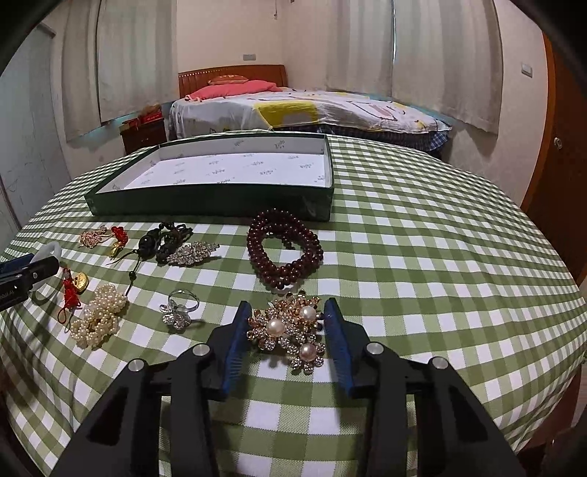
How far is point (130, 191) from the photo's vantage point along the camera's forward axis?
19.7 centimetres

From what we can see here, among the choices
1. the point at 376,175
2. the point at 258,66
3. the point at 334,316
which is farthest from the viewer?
the point at 258,66

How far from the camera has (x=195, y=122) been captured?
105.5cm

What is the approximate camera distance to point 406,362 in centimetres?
6.5

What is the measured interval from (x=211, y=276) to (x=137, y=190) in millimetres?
142

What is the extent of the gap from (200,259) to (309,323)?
96 mm

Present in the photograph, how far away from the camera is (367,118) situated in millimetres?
753

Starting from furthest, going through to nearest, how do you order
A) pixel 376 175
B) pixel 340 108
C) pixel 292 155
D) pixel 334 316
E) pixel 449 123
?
pixel 449 123
pixel 340 108
pixel 292 155
pixel 376 175
pixel 334 316

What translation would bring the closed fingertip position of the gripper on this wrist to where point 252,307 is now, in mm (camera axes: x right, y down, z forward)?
(-22, -2, 6)

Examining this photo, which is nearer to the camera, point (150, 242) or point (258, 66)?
point (150, 242)

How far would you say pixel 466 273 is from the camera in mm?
148

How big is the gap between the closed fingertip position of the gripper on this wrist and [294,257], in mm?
51

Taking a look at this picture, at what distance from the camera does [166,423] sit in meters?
0.071

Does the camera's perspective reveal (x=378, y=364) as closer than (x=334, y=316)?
Yes

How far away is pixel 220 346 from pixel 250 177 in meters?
0.240

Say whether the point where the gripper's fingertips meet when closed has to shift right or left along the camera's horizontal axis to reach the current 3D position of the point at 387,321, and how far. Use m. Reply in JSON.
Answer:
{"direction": "right", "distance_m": 0.061}

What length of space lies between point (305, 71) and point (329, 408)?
288.5cm

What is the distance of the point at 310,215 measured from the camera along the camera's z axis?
197mm

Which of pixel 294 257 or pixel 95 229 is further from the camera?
pixel 95 229

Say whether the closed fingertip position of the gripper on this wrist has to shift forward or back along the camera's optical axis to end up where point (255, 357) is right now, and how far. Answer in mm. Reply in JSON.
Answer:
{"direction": "back", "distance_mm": 20}

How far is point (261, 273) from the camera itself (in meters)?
0.149

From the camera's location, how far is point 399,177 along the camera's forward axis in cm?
29.3

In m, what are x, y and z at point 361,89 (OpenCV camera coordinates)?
(0.647, -1.389, 1.480)

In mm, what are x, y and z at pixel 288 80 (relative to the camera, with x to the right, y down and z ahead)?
(32, -2187, 2273)

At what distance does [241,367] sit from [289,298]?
5.0cm

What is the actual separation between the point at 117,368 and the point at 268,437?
0.314 feet

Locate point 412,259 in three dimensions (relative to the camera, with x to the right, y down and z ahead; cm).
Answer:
(10.4, 0.6, 16.4)
